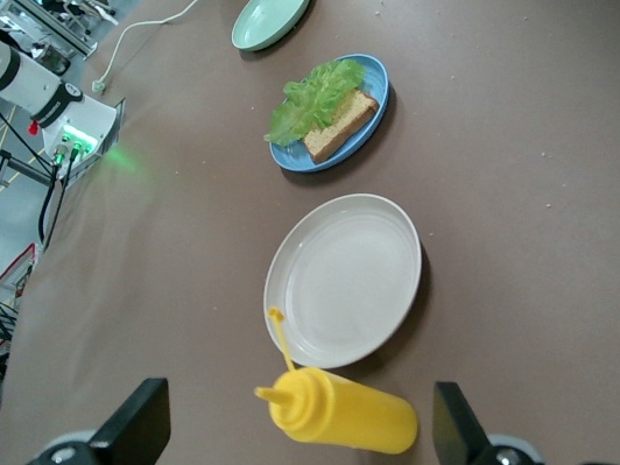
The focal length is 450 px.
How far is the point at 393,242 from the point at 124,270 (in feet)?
1.728

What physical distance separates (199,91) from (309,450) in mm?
772

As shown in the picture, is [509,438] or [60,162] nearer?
[509,438]

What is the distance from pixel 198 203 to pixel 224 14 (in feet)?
1.911

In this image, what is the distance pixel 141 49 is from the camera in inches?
52.62

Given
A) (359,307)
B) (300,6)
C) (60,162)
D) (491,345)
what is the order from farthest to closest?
1. (60,162)
2. (300,6)
3. (359,307)
4. (491,345)

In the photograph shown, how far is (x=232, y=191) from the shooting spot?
0.715m

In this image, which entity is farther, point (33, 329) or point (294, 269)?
point (33, 329)

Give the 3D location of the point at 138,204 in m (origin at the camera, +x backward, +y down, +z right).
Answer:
(-0.886, -0.054, -0.330)

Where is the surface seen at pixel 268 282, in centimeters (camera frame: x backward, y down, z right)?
(-53.9, 5.9, -4.8)

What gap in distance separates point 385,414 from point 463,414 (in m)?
0.241

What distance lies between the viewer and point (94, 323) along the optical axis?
0.777 meters

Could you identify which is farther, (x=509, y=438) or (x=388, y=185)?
(x=388, y=185)

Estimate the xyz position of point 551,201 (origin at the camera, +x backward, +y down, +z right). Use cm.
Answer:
(-40.0, -2.9, 22.2)

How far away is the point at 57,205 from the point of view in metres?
1.145

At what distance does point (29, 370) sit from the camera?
83.9 centimetres

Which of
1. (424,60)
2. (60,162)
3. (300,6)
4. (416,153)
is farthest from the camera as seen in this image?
(60,162)

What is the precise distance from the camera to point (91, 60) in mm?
1628

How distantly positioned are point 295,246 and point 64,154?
2.843 ft

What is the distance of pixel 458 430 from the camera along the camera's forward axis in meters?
0.115

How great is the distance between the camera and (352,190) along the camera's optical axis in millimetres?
561

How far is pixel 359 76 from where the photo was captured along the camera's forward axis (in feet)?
2.019

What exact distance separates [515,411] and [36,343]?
85.8 cm
